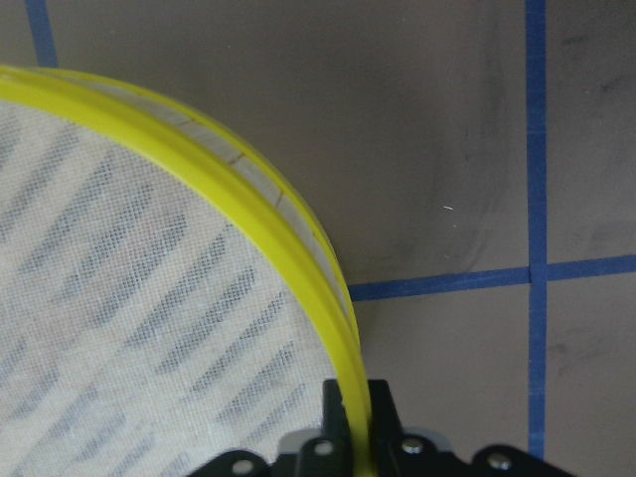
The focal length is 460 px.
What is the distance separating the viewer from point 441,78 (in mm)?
229

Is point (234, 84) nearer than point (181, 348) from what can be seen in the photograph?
No

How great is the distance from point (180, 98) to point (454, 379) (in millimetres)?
216

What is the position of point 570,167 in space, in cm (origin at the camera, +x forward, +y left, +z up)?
(24.0, -12.9, 3.6)

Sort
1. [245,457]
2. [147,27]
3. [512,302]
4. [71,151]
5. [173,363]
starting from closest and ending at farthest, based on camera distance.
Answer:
[245,457], [71,151], [173,363], [147,27], [512,302]

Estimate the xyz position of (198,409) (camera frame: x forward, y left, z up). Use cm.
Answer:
(18.0, 4.9, -6.8)

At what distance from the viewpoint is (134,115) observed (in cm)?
11.8

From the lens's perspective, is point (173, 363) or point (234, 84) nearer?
point (173, 363)

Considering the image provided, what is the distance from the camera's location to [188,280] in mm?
169

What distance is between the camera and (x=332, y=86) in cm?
22.9

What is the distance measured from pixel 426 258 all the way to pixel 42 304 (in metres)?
0.180

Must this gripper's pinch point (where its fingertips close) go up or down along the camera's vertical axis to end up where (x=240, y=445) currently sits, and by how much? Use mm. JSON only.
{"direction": "down", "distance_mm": 24}

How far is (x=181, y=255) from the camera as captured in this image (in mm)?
166

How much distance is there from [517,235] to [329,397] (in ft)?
0.508

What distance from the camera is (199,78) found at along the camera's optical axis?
0.228 metres

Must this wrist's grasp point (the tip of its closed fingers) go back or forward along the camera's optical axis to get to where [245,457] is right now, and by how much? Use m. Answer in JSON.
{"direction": "back", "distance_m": 0.053}

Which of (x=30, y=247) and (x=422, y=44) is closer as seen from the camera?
(x=30, y=247)

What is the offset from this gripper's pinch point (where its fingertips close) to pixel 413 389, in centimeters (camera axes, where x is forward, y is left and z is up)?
(10.9, -4.2, -3.0)

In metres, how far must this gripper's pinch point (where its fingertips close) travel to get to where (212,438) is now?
0.064

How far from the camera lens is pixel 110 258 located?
167mm

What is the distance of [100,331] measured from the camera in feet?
0.574

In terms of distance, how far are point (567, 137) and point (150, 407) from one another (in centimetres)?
23.4

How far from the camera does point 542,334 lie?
0.858 feet

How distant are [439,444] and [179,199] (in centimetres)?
11.2

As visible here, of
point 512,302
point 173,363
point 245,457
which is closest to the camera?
point 245,457

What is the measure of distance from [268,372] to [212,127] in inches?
3.61

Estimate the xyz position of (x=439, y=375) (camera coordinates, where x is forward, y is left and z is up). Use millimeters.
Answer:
(267, -67, -81)
